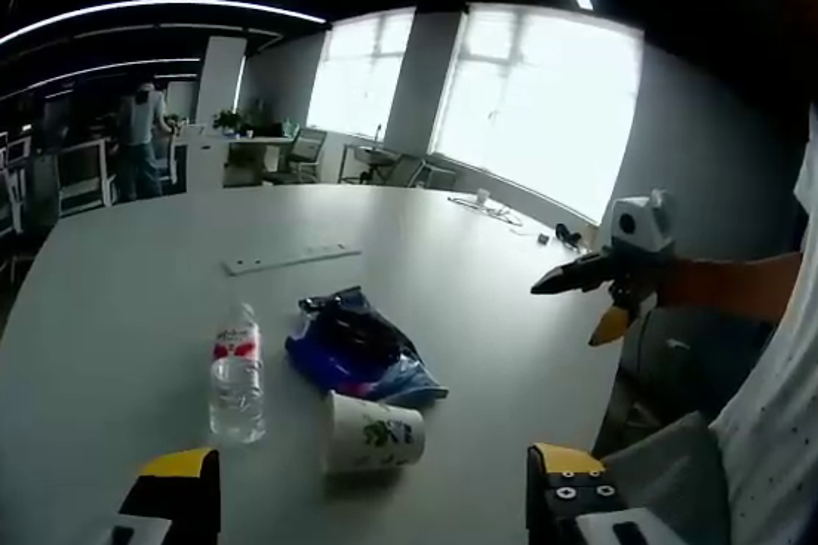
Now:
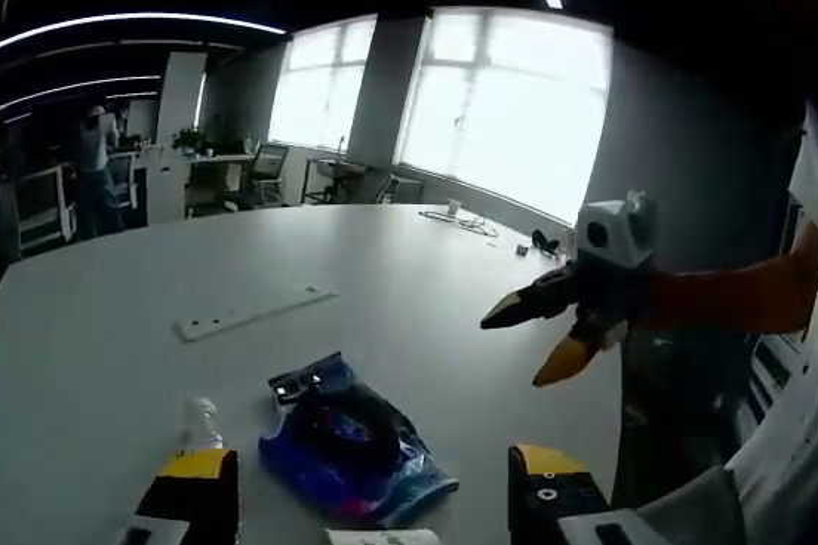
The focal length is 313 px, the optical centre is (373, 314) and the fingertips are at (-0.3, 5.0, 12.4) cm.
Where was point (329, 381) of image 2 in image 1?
[348, 305]
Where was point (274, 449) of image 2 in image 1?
[298, 347]
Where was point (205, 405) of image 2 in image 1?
[245, 307]
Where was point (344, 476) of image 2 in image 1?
[351, 368]
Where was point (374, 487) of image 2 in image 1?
[373, 374]
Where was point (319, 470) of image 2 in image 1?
[332, 363]
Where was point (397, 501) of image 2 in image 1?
[392, 391]
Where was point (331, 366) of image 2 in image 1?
[351, 296]
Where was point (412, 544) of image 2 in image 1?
[398, 412]
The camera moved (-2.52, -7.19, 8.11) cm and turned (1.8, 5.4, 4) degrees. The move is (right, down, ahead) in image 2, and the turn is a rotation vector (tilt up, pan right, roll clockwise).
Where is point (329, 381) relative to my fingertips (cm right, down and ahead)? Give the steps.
Same point in image 1: (348, 305)
Lens distortion: small
Without the rotation = (348, 305) rotated by (-1.8, -5.4, -4) degrees = (318, 318)
Shift in y = 318 - 381 = -63 px
Pixels from centre = 318 - 314 = 4 px
Depth = (focal length * move down - pixels from centre * move ahead) / shift = (313 * (-7.19) - 4 * 8.11) / (-63) = (-2250.47 - 32.44) / (-63) = -2282.91 / (-63) = 36.2 cm
Right of the camera ≈ -5.2 cm
Down from the camera ≈ 7.9 cm
From the fingertips = (right, down, depth) - fingertips = (-5.2, 7.9, 36.2) - (-0.3, 5.0, 12.4) = (-4.9, 2.9, 23.8) cm
If I closed now, would that point be between the fingertips? no
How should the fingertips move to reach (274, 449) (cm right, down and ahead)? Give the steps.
Same point in image 1: (298, 347)
Lens distortion: too large to triangulate
Depth by eye ≈ 25.8 cm
Right of the camera ≈ -9.1 cm
Down from the camera ≈ 12.4 cm
From the fingertips = (right, down, depth) - fingertips = (-9.1, 12.4, 25.8) - (-0.3, 5.0, 12.4) = (-8.8, 7.4, 13.4) cm
If I closed now, would that point be between the fingertips? no
